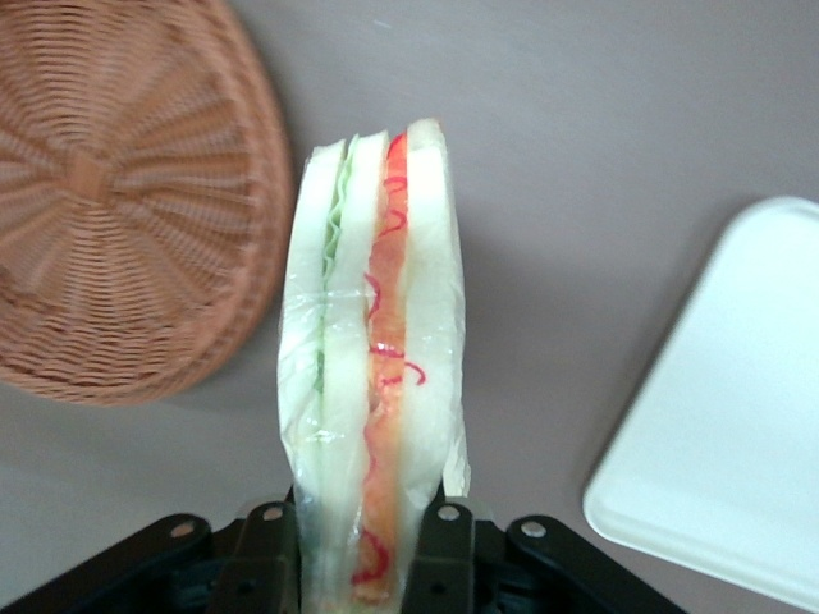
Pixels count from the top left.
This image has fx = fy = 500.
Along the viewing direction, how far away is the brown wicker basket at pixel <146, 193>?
32.9 centimetres from the camera.
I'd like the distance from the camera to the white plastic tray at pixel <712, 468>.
Maybe 35.7 centimetres.
